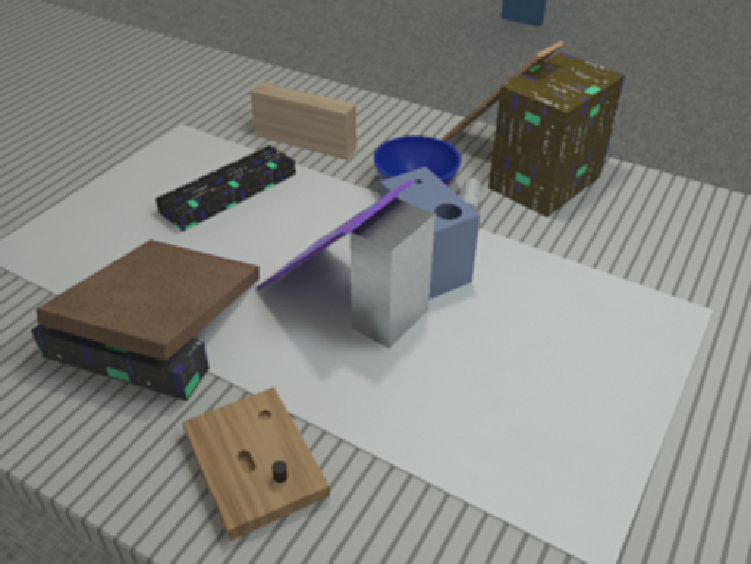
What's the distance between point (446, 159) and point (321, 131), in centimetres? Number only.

14.6

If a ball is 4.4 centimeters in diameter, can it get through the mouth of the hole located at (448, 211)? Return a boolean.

False

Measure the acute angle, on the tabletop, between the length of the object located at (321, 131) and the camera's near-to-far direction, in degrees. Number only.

65

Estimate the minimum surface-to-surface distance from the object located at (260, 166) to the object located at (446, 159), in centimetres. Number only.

8.8

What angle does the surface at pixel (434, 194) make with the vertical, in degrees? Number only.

90

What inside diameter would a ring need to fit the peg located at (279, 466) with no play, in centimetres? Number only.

1.1

